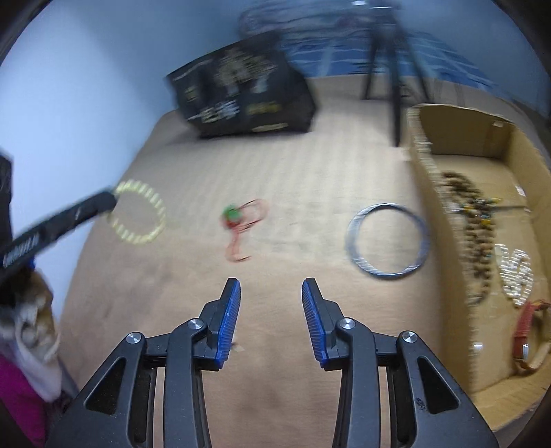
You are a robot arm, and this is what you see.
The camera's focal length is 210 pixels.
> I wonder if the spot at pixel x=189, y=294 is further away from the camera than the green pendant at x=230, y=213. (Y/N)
N
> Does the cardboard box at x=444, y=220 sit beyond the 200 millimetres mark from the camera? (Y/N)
N
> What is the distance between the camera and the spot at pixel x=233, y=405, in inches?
5.1 inches from the camera.
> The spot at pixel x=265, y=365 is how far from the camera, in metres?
It's roughly 0.141 metres from the lens.
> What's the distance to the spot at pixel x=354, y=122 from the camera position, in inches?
9.8 inches, roughly.
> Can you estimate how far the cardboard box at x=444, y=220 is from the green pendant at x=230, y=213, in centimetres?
Looks like 20.4 centimetres.
